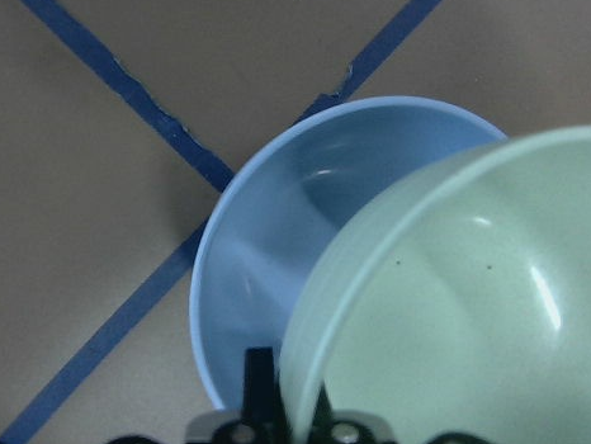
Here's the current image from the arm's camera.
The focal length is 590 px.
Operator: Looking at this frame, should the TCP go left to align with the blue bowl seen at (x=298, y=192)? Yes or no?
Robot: No
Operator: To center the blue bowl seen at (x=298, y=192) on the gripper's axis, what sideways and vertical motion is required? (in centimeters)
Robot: Right 1.4 cm and up 4.1 cm
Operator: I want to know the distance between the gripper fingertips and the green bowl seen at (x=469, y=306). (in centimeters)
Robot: Approx. 8.7 cm
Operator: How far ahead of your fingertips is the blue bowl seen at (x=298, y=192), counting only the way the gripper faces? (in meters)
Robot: Approx. 0.082 m
